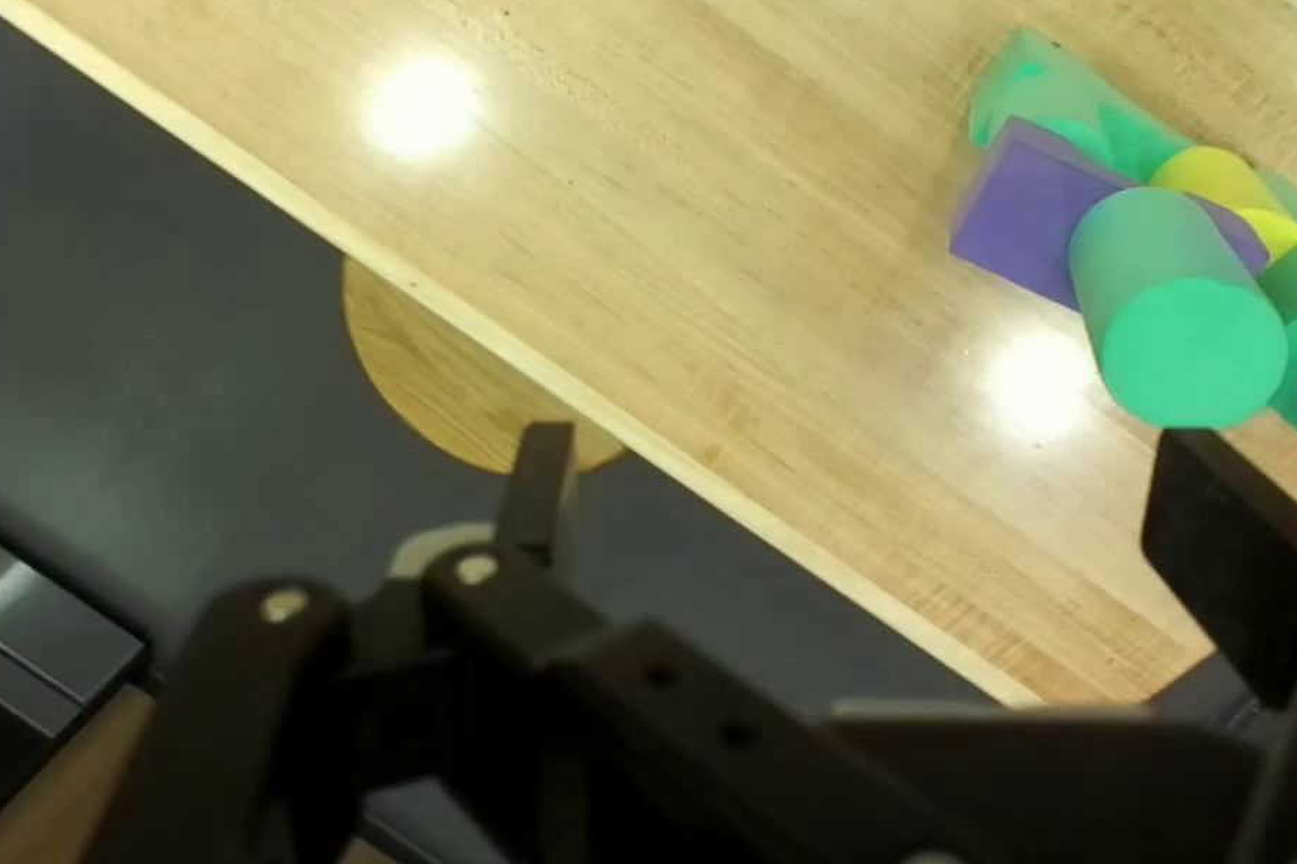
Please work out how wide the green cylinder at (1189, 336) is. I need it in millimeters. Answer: 37 millimeters or so.
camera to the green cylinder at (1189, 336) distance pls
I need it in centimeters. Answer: That's 22.2 centimeters.
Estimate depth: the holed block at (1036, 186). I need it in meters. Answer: Depth: 0.291 meters.
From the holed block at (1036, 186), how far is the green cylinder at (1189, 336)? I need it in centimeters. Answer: They're about 8.2 centimeters apart.
